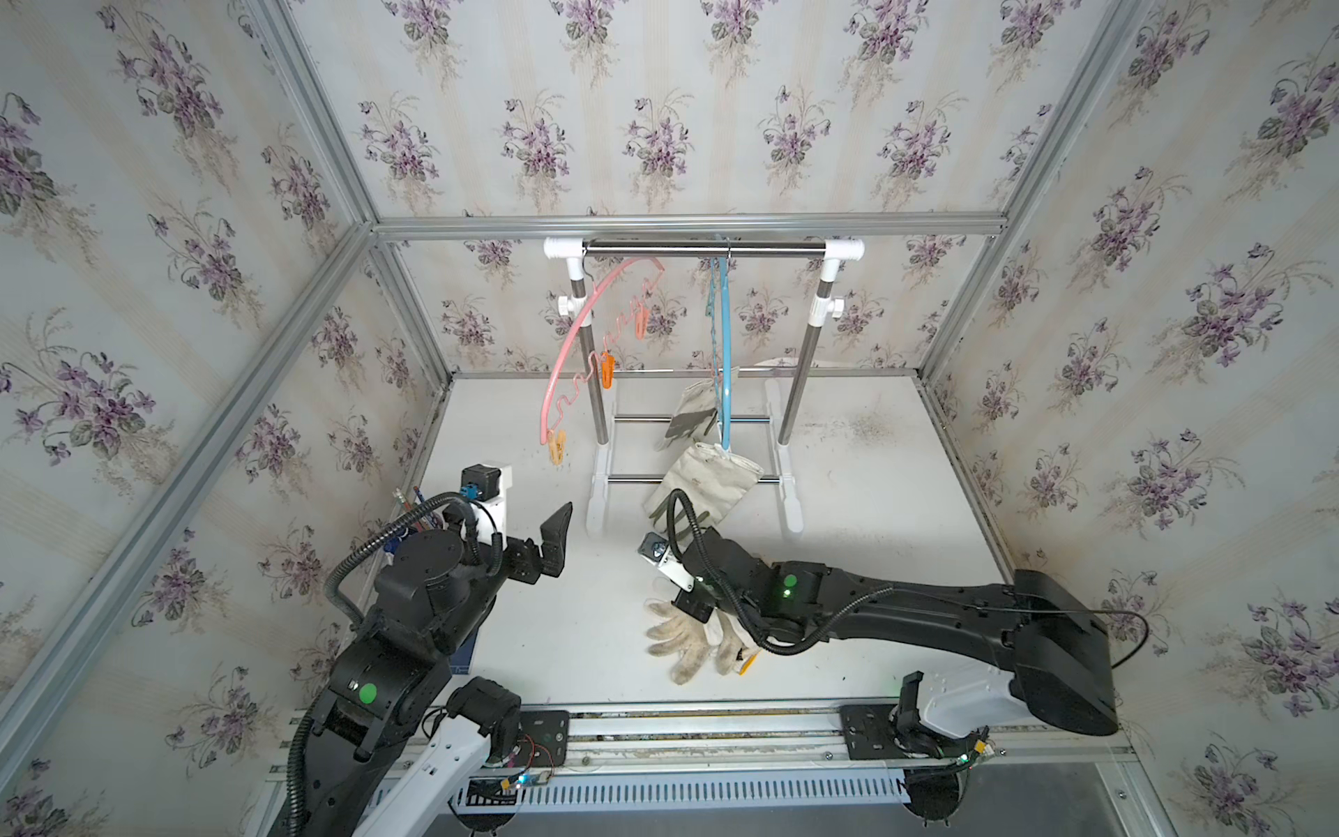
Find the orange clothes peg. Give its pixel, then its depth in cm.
(608, 370), 87.2 cm
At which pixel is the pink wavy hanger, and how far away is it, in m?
(546, 395), 0.725 m
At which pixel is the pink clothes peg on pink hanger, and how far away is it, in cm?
(641, 317), 92.6 cm
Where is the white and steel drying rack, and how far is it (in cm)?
(573, 252), 70.2 cm
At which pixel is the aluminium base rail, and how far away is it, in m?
(752, 734), 0.765 m
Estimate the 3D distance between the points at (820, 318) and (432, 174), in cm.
72.4
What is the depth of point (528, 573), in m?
0.57
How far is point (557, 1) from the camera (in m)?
0.74
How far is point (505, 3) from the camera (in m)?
0.74
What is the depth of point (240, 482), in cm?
69.9
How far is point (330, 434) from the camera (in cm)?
87.6
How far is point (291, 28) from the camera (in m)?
0.73
